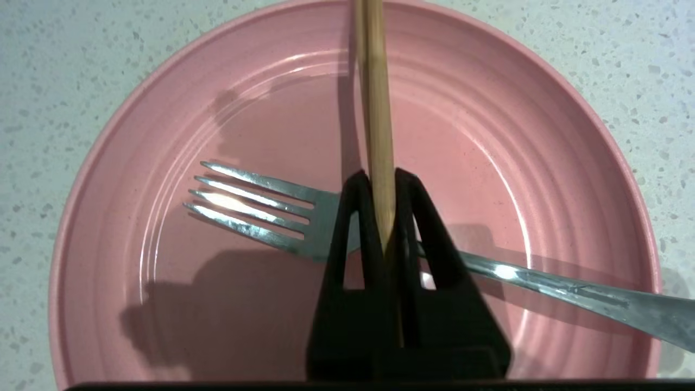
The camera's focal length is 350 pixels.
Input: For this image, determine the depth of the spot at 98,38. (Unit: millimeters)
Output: The depth is 165 millimeters.
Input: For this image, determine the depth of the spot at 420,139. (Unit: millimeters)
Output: The depth is 145 millimeters.
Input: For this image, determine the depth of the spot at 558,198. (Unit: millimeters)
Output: The depth is 136 millimeters.
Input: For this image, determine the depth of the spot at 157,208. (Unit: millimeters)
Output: The depth is 137 millimeters.
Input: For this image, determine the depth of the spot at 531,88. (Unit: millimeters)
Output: The depth is 133 millimeters.
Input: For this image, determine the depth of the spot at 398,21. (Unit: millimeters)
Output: The depth is 140 millimeters.
